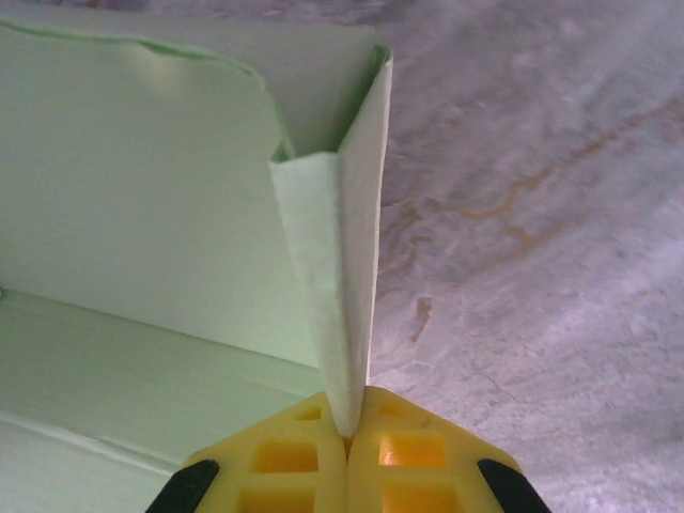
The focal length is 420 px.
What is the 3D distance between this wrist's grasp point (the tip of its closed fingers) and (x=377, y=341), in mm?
87

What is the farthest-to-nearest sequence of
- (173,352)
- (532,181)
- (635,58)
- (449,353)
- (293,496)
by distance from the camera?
(449,353) → (173,352) → (532,181) → (635,58) → (293,496)

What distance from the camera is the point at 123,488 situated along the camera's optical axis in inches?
4.49

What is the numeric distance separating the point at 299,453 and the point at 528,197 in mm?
93

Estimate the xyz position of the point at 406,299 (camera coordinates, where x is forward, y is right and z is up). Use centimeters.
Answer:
(16.0, 2.4, -1.6)

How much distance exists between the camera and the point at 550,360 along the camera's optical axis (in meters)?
0.143

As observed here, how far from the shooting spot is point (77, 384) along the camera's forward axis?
13.5 cm

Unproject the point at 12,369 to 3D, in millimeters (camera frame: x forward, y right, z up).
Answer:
(139, -111, -38)

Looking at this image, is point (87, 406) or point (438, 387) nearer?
point (87, 406)

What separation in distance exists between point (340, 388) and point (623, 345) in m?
0.106

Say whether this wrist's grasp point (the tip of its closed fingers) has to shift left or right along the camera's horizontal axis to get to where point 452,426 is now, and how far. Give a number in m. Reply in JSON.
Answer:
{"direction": "right", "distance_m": 0.018}

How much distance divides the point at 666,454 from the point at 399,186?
12.8 cm

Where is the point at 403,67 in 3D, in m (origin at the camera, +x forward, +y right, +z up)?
(0.118, 0.017, 0.054)

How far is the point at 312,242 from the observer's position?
0.171ft

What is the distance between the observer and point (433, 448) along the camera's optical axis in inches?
2.74

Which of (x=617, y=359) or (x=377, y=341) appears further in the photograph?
(x=377, y=341)

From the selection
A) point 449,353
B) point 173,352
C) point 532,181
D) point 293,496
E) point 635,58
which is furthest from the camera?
point 449,353

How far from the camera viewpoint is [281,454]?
0.072 meters

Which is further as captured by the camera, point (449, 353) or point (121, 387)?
point (449, 353)

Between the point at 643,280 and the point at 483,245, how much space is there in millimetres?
44

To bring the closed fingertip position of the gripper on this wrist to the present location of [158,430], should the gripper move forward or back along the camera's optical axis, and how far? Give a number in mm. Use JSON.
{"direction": "forward", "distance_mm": 30}

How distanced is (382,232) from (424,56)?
0.194ft

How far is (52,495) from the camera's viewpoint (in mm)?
114

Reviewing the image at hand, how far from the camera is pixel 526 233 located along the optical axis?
4.92 inches

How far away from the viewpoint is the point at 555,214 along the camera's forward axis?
119 mm

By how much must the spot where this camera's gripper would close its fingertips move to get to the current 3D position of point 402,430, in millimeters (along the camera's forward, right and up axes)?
(-21, 9, 5)
